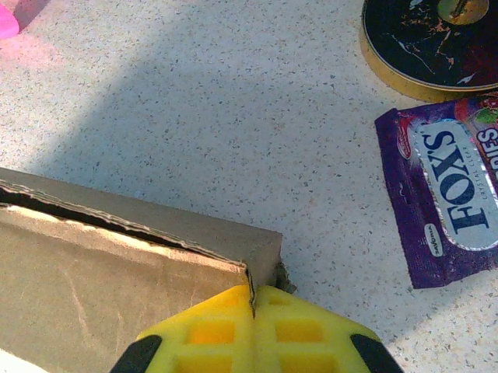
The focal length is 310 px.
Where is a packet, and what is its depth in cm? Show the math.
Location: (438, 147)
Edge pixels: (435, 104), (464, 277)
Apparent size = sqrt((464 - 435)**2 + (277 - 104)**2) = 175 px
Real size ~ 12.7 cm
Distance from the camera = focal length * real size / apparent size = 310 * 12.7 / 175 = 22.5 cm
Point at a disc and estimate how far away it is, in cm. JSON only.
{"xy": [450, 54], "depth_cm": 23.8}
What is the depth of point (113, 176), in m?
0.317
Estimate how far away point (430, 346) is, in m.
0.209
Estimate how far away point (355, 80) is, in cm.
27.4
